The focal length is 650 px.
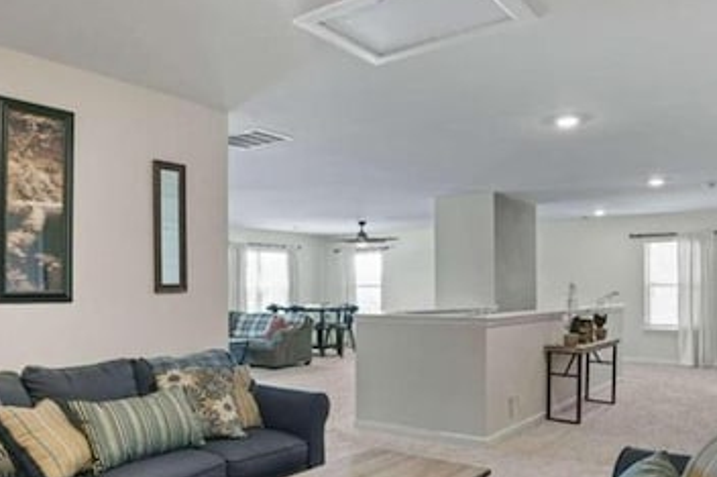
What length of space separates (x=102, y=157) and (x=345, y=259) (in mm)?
9746

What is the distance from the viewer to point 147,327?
3725 mm

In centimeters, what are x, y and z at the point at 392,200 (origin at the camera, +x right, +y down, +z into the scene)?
(41, -44, 807)

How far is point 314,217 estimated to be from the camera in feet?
32.2

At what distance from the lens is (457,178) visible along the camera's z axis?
21.4 ft

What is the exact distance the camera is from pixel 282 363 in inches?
380

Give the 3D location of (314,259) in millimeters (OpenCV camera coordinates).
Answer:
(-886, 457, 13145)

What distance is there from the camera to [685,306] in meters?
9.75

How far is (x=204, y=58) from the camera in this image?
330 cm

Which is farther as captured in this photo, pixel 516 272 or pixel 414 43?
pixel 516 272

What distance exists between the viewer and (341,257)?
13248mm

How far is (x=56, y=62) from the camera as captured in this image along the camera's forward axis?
3351 mm

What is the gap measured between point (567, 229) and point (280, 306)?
5198 mm

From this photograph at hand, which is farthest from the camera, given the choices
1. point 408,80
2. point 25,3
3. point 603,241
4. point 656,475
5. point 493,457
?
point 603,241

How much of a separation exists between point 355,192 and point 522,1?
191 inches

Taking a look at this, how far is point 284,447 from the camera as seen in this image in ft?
10.5

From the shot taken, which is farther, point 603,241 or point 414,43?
point 603,241

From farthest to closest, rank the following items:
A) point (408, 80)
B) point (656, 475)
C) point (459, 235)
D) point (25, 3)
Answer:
point (459, 235) → point (408, 80) → point (25, 3) → point (656, 475)

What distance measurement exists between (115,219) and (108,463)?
146 centimetres

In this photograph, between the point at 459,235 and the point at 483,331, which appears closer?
the point at 483,331

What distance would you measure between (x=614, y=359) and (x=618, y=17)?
15.4 ft

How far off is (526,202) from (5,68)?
247 inches

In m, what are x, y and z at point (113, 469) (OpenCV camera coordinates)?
(-1.02, 0.96, 2.62)
